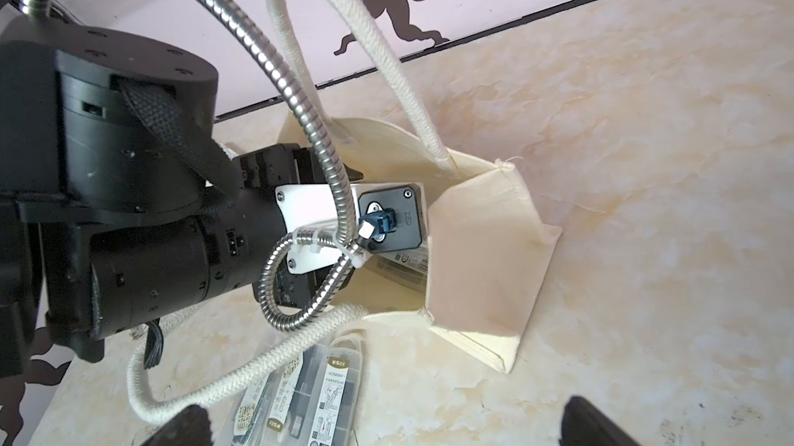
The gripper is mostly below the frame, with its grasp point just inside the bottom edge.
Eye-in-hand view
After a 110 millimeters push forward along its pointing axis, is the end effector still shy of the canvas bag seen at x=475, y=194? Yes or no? yes
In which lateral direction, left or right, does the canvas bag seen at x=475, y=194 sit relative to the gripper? Going by the photo, right.
